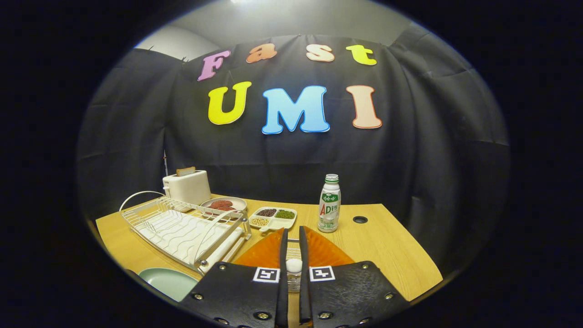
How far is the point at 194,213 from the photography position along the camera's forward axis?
466 millimetres

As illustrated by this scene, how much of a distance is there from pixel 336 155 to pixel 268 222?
0.475m

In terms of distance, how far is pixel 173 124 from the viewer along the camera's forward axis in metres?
0.761

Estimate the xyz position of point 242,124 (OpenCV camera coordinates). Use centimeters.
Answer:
(-28.6, -28.1, 73.7)

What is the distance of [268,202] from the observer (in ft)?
2.174

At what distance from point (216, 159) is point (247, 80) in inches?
22.42

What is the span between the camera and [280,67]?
671mm

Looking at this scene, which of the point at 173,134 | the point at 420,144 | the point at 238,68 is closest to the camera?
the point at 420,144

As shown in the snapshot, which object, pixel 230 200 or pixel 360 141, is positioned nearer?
pixel 230 200

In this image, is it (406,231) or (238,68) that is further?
(238,68)

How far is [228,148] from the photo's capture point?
2.494 feet

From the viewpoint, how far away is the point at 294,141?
2.375 feet

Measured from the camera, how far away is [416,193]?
1.936 ft

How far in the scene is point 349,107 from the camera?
0.667m

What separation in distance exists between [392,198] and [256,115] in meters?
0.906

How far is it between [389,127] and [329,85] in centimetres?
40.6

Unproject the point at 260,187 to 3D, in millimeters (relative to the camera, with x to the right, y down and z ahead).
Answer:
(-187, 103, 770)

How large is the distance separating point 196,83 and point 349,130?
1099mm

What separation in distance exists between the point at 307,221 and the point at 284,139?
1.500 ft

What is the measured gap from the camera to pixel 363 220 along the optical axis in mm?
466

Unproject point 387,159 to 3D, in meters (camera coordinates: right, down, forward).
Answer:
(0.479, -0.062, 0.670)

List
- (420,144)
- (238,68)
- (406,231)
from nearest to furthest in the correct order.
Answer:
(406,231)
(420,144)
(238,68)

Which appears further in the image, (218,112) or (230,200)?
(218,112)
